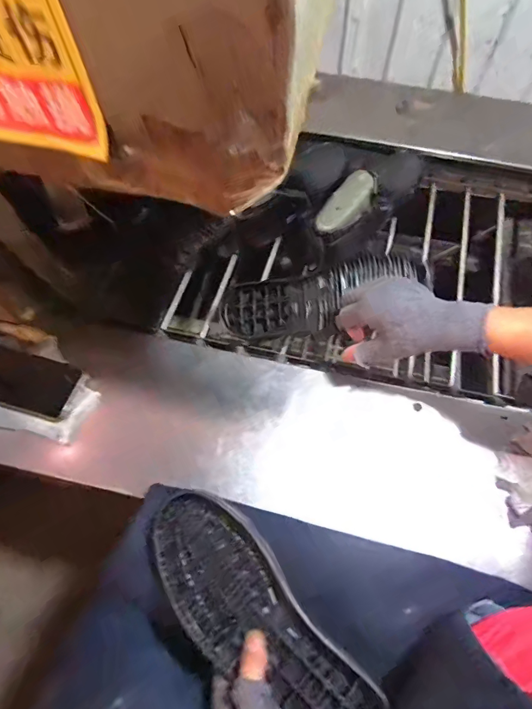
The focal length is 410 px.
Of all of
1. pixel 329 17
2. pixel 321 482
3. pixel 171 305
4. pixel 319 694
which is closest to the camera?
pixel 319 694

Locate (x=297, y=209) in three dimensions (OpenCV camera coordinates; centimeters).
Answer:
(5.4, -24.2, 67.6)

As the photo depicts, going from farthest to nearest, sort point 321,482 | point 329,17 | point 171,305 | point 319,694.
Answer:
point 329,17 > point 171,305 > point 321,482 > point 319,694

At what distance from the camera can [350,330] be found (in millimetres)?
533

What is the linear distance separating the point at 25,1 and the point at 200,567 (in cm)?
46.7

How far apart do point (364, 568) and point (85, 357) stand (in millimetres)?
478

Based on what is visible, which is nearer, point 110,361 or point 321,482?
point 321,482

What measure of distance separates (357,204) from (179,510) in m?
0.498

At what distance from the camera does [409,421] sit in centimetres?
55.6

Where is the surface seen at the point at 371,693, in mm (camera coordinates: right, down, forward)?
(97, 308, 368)

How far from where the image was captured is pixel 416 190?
2.415 feet

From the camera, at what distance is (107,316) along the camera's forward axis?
63.8 cm

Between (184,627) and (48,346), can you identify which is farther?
(48,346)

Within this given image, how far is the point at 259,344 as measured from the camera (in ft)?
2.036

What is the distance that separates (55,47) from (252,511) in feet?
1.455

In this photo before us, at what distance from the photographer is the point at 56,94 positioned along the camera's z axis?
0.256 m

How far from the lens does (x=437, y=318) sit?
440 millimetres

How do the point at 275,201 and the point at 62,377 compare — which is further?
the point at 275,201

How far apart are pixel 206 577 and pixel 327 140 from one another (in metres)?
0.746

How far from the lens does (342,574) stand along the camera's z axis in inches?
17.06

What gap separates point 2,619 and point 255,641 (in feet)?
3.989

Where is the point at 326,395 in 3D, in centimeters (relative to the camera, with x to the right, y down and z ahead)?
(8.7, 5.8, 57.3)

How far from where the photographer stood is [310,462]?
54.5 centimetres
